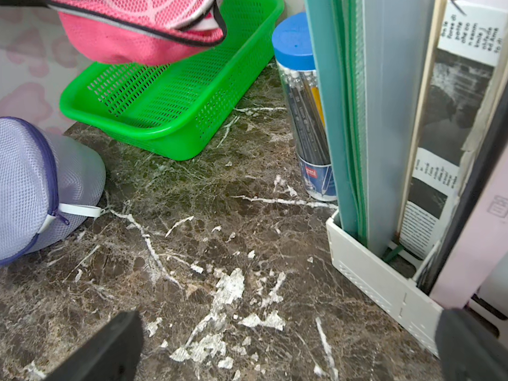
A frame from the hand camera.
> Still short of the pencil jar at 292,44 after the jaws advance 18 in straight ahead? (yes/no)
No.
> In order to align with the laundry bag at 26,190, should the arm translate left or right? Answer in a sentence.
Relative to the end effector, the laundry bag at 26,190 falls on the left.
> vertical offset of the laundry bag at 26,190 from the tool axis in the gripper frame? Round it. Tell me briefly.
It's 0.12 m down in the gripper's frame.
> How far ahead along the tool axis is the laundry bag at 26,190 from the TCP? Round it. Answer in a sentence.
In the gripper's forward direction, the gap from the tips to the laundry bag at 26,190 measures 0.25 m.
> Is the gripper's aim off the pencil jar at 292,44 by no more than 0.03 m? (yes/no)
No.
